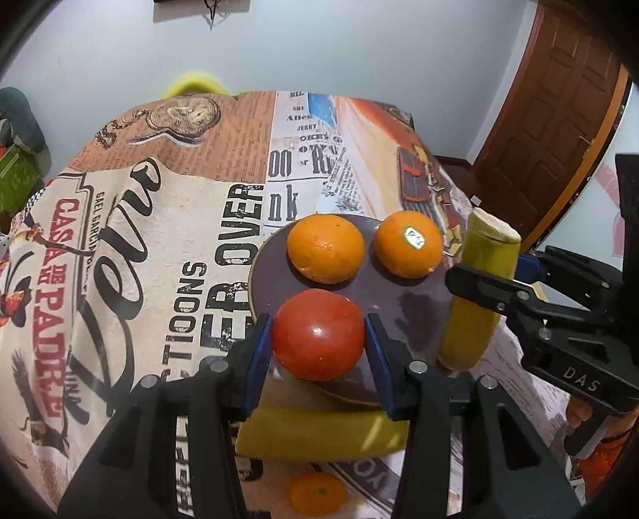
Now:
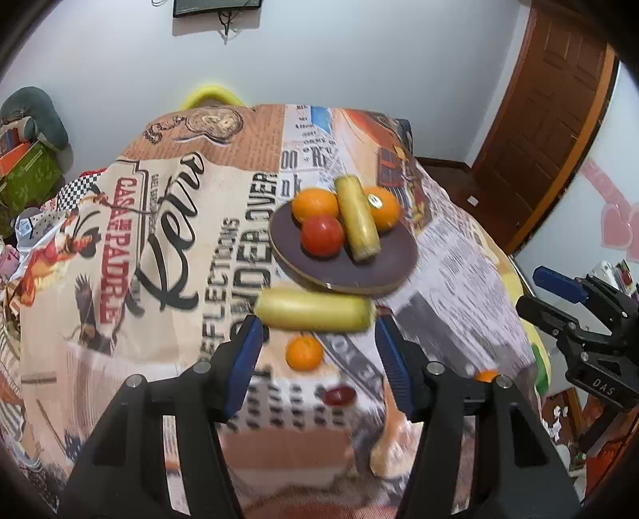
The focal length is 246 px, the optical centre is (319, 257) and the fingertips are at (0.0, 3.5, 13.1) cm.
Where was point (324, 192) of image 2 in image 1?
[337, 224]
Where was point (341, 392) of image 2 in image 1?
out of view
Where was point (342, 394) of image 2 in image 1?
out of view
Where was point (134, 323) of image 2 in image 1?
[80, 428]
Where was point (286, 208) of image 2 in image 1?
[277, 244]
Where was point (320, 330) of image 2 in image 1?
[339, 461]
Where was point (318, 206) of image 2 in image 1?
[331, 250]
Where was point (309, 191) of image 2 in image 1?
[314, 220]
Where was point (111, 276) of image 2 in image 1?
[45, 357]
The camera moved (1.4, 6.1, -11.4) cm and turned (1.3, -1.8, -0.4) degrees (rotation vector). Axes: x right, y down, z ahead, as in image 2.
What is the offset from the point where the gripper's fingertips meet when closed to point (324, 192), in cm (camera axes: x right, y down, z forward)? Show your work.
In image 1: (337, 224)
Lens distortion: small
Without the rotation = (337, 224) rotated by (-1.3, 1.8, 0.4) degrees = (345, 230)
Shift in y = 230 - 192 = 38 px
Pixels from centre = 230 - 257 = -27 px
Depth = (focal length · move down - pixels from centre · move ahead) / shift = (246 · 6.1 - (-27) · (-11.4)) / 38 = (1500.6 - 307.8) / 38 = 1192.8 / 38 = 31.4 cm
Right of the camera = (x - centre x) · depth / focal length = (324 - 319) · 31.4 / 246 = 0.6 cm
Down from the camera = (y - centre y) · depth / focal length = (192 - 257) · 31.4 / 246 = -8.3 cm
From the fingertips = (right, down, depth) - fingertips = (0.6, -8.3, 31.4) - (0.0, 3.5, 13.1) = (0.6, -11.8, 18.3) cm
If I closed now, would that point be between the fingertips? no
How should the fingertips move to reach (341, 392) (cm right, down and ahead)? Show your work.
In image 1: out of view, so can't triangulate
Estimated depth ≈ 18.3 cm
Right of the camera ≈ 1.8 cm
Down from the camera ≈ 11.3 cm
From the fingertips = (right, down, depth) - fingertips = (1.8, 11.3, 18.3) - (0.0, 3.5, 13.1) = (1.8, 7.8, 5.2) cm
If I closed now, would that point be between the fingertips? no
